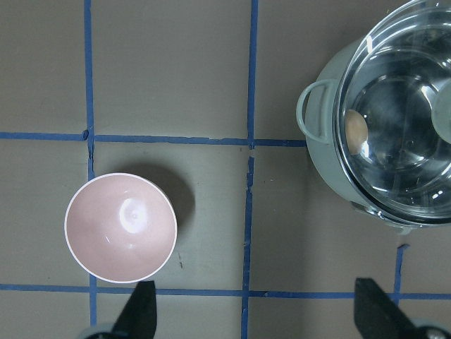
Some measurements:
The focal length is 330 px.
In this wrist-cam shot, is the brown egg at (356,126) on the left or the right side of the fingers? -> Right
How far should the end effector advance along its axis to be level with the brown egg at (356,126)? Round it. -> 26 cm
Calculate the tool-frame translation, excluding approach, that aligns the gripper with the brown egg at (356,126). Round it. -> Right by 15 cm, up by 8 cm
